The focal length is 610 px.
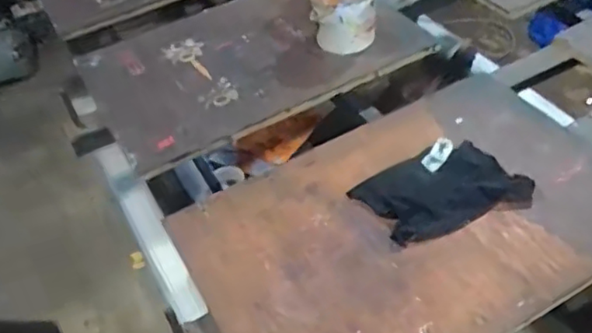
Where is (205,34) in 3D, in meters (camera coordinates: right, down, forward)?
(-0.209, -0.304, 1.403)

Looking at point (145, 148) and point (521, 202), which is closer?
point (521, 202)

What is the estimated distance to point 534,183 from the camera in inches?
33.84

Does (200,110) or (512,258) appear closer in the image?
(512,258)

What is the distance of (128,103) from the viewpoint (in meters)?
1.11

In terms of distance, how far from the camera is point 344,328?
722 mm

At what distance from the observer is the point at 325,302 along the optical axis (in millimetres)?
749

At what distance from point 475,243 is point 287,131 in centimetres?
122.0

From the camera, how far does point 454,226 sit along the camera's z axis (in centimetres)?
82.6

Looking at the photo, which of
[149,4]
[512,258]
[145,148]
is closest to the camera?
[512,258]

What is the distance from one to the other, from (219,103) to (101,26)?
541mm

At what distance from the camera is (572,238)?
2.648 feet

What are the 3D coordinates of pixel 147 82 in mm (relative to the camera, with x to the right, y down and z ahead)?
(-286, -162, 1169)

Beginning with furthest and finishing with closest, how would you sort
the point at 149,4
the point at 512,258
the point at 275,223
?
the point at 149,4 → the point at 275,223 → the point at 512,258

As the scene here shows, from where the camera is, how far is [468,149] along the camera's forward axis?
90.9 centimetres

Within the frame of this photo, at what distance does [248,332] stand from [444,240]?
286 millimetres

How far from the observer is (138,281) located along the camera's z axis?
2.11 meters

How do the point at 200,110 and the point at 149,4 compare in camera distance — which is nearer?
the point at 200,110

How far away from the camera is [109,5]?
1414mm

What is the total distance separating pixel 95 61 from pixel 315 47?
1.481 ft

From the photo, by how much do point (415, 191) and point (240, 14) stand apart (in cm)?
68.9

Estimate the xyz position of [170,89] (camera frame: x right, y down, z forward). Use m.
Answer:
(-0.224, -0.136, 1.084)

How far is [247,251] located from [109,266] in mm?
1470
